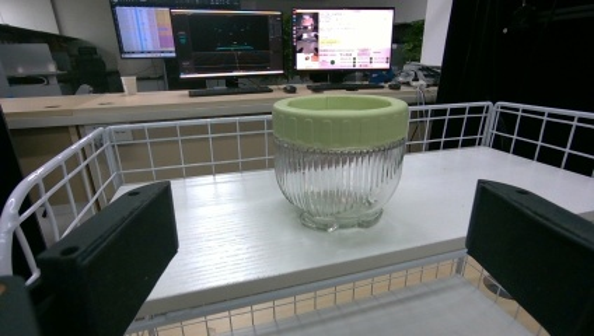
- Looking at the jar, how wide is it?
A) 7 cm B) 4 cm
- A
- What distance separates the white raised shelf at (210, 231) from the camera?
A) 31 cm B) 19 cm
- B
